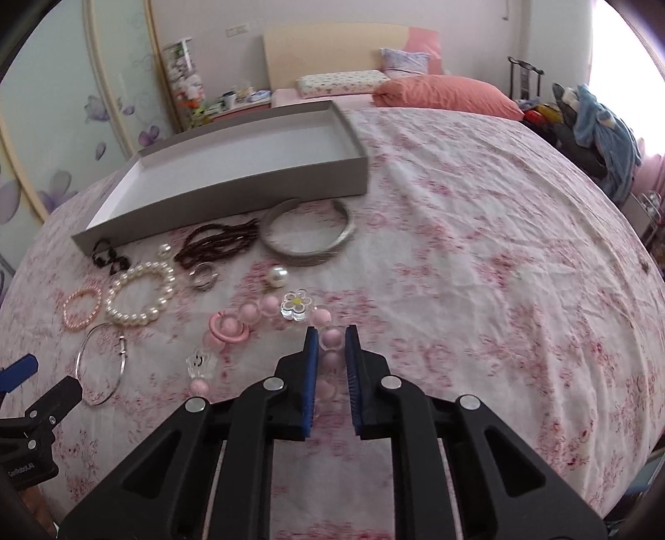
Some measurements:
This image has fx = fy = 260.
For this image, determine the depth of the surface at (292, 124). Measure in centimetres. From the lens, the surface at (292, 124) is about 31.9 centimetres away.
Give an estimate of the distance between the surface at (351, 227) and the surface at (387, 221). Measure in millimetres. The direct distance between the surface at (351, 227) and the surface at (387, 221) works out to 31 millimetres.
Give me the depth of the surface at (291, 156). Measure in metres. Seen from the camera, the surface at (291, 156) lies at a depth of 0.257 metres.
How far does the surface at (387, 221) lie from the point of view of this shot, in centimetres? Relative to the camera, the surface at (387, 221) sits at a depth of 18.4 centimetres.
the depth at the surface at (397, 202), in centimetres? Along the camera's viewing axis, the surface at (397, 202) is 19.7 centimetres out.
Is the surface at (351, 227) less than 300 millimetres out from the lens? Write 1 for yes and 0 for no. 1
